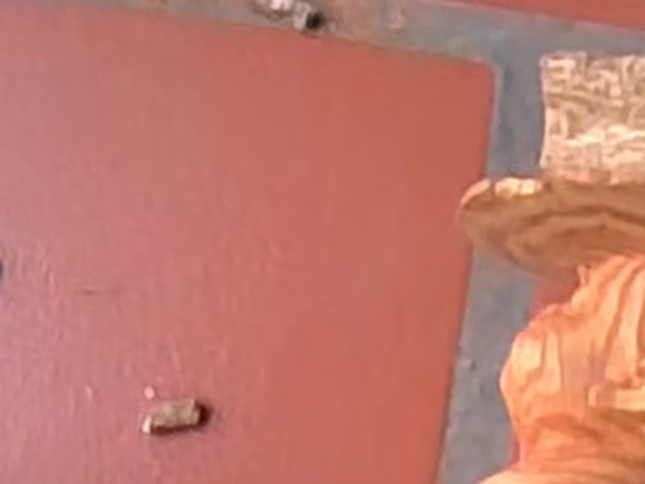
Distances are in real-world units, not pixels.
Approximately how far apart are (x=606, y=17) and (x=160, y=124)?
0.464 ft

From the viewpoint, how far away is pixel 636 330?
0.773ft

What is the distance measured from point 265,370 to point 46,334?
66 millimetres

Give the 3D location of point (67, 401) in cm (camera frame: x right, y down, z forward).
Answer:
(-7.3, 4.6, 40.7)

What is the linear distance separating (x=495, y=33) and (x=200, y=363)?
0.445ft

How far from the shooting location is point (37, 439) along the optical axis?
1.326 ft

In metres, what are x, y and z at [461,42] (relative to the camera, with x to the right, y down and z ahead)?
(0.043, -0.061, 0.432)

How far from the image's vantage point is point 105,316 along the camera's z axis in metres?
0.414

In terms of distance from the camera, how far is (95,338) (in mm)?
412

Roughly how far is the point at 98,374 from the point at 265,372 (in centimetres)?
4.8

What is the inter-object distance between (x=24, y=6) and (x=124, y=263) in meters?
0.094

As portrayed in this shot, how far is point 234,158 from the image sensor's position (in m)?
0.426

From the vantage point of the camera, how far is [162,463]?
397 mm

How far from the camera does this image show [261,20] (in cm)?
44.0

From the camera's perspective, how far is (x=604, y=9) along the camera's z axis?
434mm

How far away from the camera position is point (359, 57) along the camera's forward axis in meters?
0.431

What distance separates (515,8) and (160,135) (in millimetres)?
116

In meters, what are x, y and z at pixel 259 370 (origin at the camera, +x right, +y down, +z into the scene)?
(-0.018, 0.037, 0.404)
